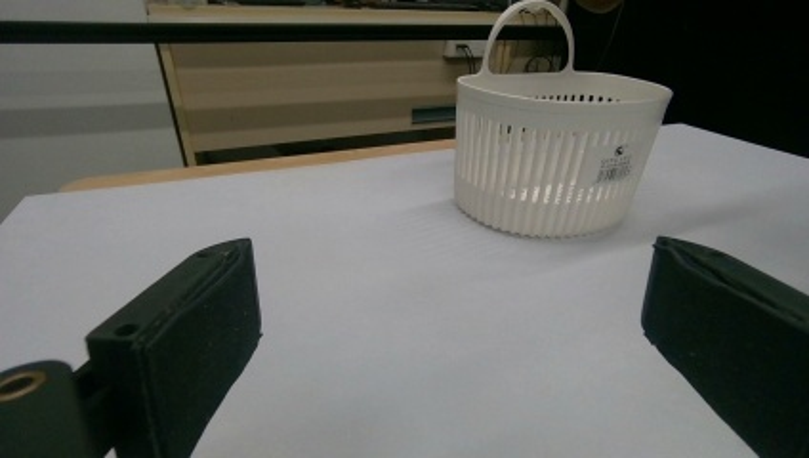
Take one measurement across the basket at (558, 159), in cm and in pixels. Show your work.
Actual size ≈ 14.3 cm
Opposite edges: (458, 91), (645, 162)
Apparent size = √((645 − 458)² + (162 − 91)²) = 200 px
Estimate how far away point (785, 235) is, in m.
0.323
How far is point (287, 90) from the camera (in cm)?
135.4
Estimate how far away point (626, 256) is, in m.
0.290
